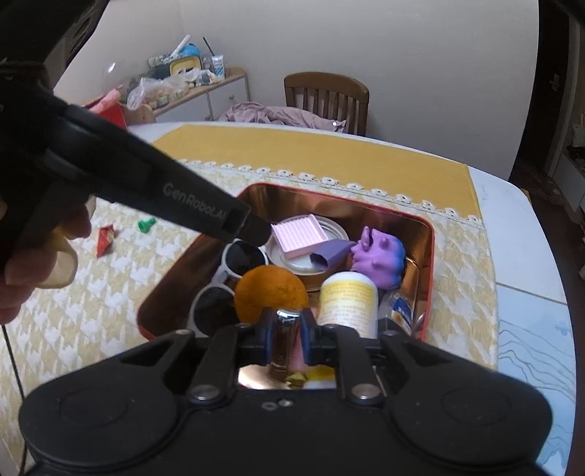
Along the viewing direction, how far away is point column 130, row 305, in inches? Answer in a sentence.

The range from the camera to point column 130, row 305 is 9.8in.

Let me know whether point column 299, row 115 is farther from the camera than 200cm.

no

